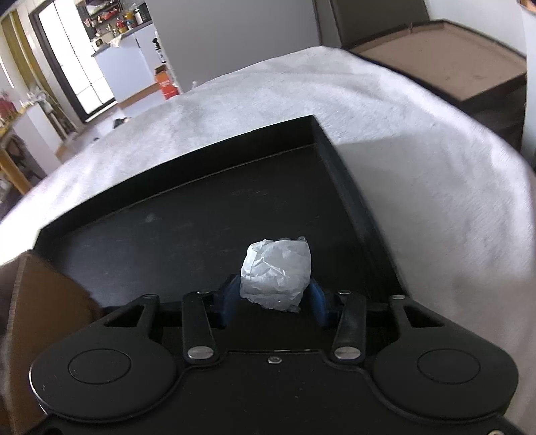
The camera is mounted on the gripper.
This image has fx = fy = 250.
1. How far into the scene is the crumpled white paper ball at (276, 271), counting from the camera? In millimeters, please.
118 mm from the camera.
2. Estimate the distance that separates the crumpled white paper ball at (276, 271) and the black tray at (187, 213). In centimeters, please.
Somewhere around 12.8 cm.
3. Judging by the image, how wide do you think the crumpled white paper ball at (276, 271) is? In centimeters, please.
Around 3.5 cm, I'd say.
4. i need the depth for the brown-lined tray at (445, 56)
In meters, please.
It's about 0.348 m away.
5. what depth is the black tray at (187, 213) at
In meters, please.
I'd estimate 0.215 m.
